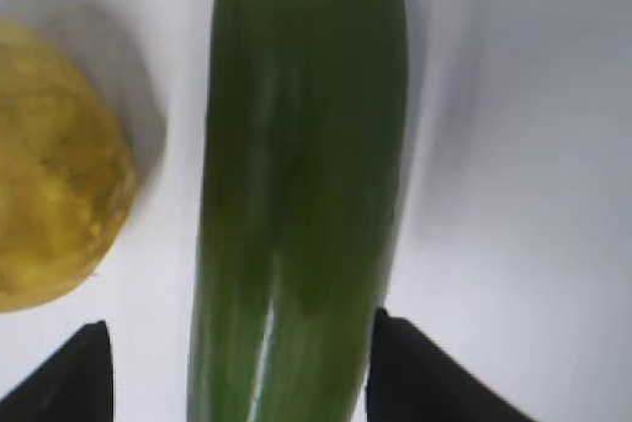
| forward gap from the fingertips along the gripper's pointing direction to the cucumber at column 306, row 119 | 2.5 centimeters |
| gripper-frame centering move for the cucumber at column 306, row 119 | 1.4 centimeters to the right / 4.3 centimeters up |
